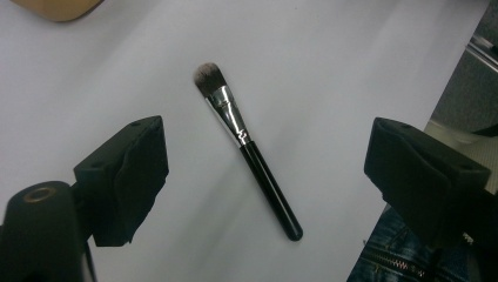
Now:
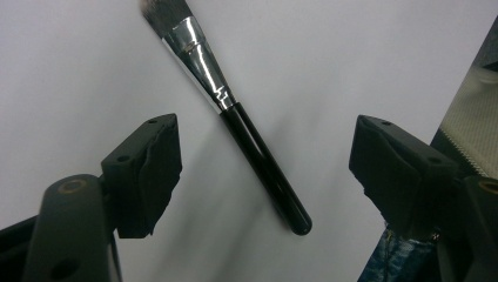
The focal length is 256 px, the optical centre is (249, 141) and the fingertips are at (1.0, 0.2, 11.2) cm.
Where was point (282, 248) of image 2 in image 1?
[276, 252]
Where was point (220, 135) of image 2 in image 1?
[238, 163]
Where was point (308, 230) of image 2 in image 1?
[300, 237]
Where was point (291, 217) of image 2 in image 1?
[287, 226]
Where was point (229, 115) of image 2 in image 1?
[246, 149]
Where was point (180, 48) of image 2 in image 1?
[217, 104]
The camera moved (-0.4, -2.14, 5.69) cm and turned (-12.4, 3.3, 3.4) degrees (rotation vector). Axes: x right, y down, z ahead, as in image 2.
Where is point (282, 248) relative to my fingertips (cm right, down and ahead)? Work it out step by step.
Same point in image 1: (276, 252)
Lens distortion: small
Corrected for the turn = (276, 252) rotated by (12.4, -3.3, -3.4) degrees = (264, 189)
Shift in y = 189 - 248 = -59 px
Pixels from centre = 189 - 141 = 48 px
Depth = (focal length * move down - pixels from centre * move ahead) / shift = (256 * (-2.14) - 48 * 5.69) / (-59) = (-547.84 - 273.12) / (-59) = -820.96 / (-59) = 13.9 cm
Right of the camera = (x - centre x) * depth / focal length = (282 - 249) * 13.9 / 256 = 1.8 cm
Down from the camera = (y - centre y) * depth / focal length = (248 - 141) * 13.9 / 256 = 5.8 cm
Offset = (right, down, depth) - fingertips = (1.8, 5.8, 13.9) - (1.0, 0.2, 11.2) = (0.8, 5.6, 2.7) cm
Between the fingers? no
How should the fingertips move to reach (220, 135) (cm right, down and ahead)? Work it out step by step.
Same point in image 1: (238, 163)
Lens distortion: small
Corrected for the turn = (238, 163) rotated by (12.4, -3.3, -3.4) degrees = (223, 108)
Shift in y = 108 - 135 = -27 px
Pixels from centre = 108 - 141 = -33 px
Depth = (focal length * move down - pixels from centre * move ahead) / shift = (256 * (-2.14) - (-33) * 5.69) / (-27) = (-547.84 - (-187.77)) / (-27) = -360.07 / (-27) = 13.3 cm
Right of the camera = (x - centre x) * depth / focal length = (220 - 249) * 13.3 / 256 = -1.5 cm
Down from the camera = (y - centre y) * depth / focal length = (135 - 141) * 13.3 / 256 = -0.3 cm
Offset = (right, down, depth) - fingertips = (-1.5, -0.3, 13.3) - (1.0, 0.2, 11.2) = (-2.5, -0.5, 2.1) cm
Between the fingers? no
